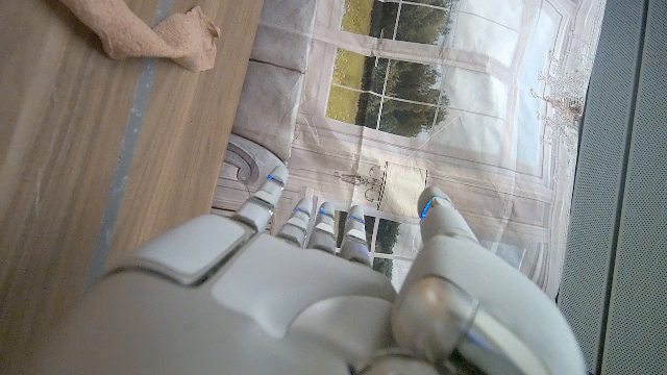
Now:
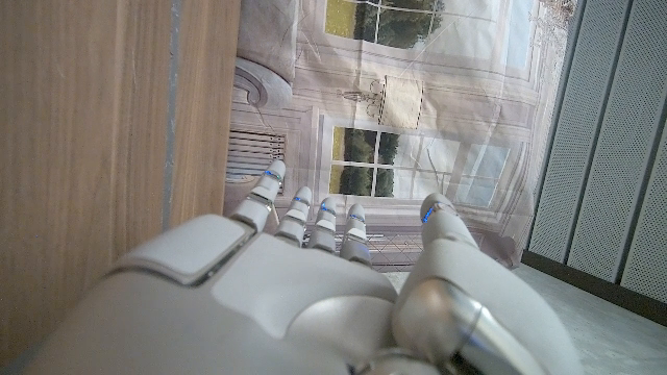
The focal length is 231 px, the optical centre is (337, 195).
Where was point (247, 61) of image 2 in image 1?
[242, 139]
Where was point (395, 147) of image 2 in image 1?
[395, 235]
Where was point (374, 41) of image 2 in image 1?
[376, 127]
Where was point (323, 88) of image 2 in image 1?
[320, 169]
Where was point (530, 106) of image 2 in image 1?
[546, 204]
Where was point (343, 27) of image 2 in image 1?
[344, 113]
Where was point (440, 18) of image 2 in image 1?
[445, 111]
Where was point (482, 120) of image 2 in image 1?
[492, 215]
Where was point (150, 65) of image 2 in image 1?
[76, 178]
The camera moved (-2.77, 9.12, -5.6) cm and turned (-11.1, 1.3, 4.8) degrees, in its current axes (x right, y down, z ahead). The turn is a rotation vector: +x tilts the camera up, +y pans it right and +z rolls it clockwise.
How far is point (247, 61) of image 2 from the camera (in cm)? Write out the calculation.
Match in image 1: (242, 139)
Lens distortion: small, but non-square pixels can throw off triangulation
Estimated depth ≈ 53.3 cm
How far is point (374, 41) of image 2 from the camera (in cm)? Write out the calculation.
Match in image 1: (376, 127)
Lens distortion: small, but non-square pixels can throw off triangulation
Estimated depth ≈ 56.5 cm
